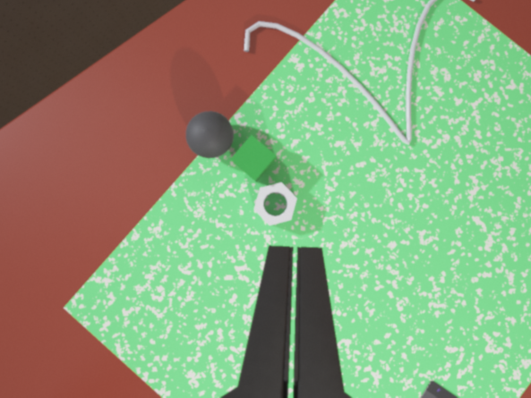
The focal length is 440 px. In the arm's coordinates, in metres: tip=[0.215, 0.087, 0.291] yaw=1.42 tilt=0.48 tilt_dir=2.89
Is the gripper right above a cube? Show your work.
Cube: pixel (253, 158)
Spot straight below the gripper: (280, 229)
Error right in the picture ≈ -0.024 m
Error up in the picture ≈ 0.058 m
Picture right, in the arm's axes = (cos(yaw), sin(yaw)) = (cos(1.42), sin(1.42)) = (0.150, 0.989)
Picture up, in the arm's axes = (-sin(yaw), cos(yaw)) = (-0.989, 0.150)
Move = error right × picture right + error up × picture up = -0.024 × (0.150, 0.989) + 0.058 × (-0.989, 0.150) = (-0.061, -0.015) m
New position = tip + move = (0.215, 0.087) + (-0.061, -0.015) = (0.154, 0.072) m
Distance to move = √((-0.061)² + (-0.015)²) = 0.063 m
Lined up (within 0.02 m)? 0.063 ≥ 0.02, so no
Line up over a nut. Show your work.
Nut: pixel (285, 193)
Spot straight below the gripper: (280, 229)
Error right in the picture ≈ 0.002 m
Error up in the picture ≈ 0.031 m
Picture right, in the arm's axes = (cos(yaw), sin(yaw)) = (cos(1.42), sin(1.42)) = (0.150, 0.989)
Picture up, in the arm's axes = (-sin(yaw), cos(yaw)) = (-0.989, 0.150)
Move = error right × picture right + error up × picture up = 0.002 × (0.150, 0.989) + 0.031 × (-0.989, 0.150) = (-0.030, 0.007) m
New position = tip + move = (0.215, 0.087) + (-0.030, 0.007) = (0.185, 0.094) m
Distance to move = √((-0.030)² + 0.007²) = 0.031 m
Lined up before moving (within 0.02 m)? 0.031 ≥ 0.02, so no
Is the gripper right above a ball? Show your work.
Ball: pixel (209, 134)
Spot straight below the gripper: (280, 229)
Error right in the picture ≈ -0.059 m
Error up in the picture ≈ 0.074 m
Picture right, in the arm's axes = (cos(yaw), sin(yaw)) = (cos(1.42), sin(1.42)) = (0.150, 0.989)
Picture up, in the arm's axes = (-sin(yaw), cos(yaw)) = (-0.989, 0.150)
Move = error right × picture right + error up × picture up = -0.059 × (0.150, 0.989) + 0.074 × (-0.989, 0.150) = (-0.082, -0.047) m
New position = tip + move = (0.215, 0.087) + (-0.082, -0.047) = (0.133, 0.040) m
Distance to move = √((-0.082)² + (-0.047)²) = 0.095 m
Lined up (within 0.02 m)? 0.095 ≥ 0.02, so no
